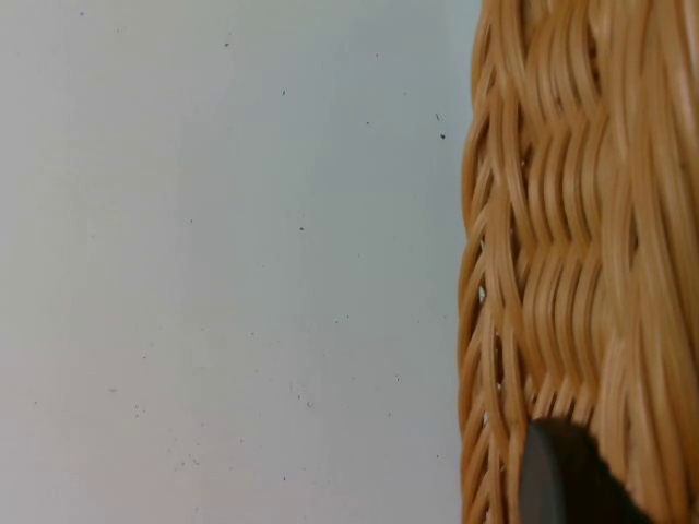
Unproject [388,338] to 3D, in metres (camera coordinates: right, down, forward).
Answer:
(0.016, 0.031, 0.318)

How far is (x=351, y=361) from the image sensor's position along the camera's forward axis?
315 mm

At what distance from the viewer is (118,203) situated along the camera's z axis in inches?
11.20

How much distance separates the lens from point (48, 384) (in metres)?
0.27

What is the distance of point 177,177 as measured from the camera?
295 mm

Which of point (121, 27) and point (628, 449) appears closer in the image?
point (628, 449)

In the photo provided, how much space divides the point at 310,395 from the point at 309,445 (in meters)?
0.02

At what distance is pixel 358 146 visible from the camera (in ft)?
1.07

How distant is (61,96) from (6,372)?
11.4 centimetres

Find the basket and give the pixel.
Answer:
(568, 240)

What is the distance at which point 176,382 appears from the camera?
28.8 cm

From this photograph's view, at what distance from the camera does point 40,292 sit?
10.61 inches

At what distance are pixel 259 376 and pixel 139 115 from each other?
0.12 metres

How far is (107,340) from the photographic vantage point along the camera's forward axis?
0.28 m

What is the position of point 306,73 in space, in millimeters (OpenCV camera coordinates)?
(-23, -96, 322)

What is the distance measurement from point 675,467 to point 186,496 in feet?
0.76

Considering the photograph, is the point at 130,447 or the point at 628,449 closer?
the point at 628,449

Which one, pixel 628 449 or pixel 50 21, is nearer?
pixel 628 449
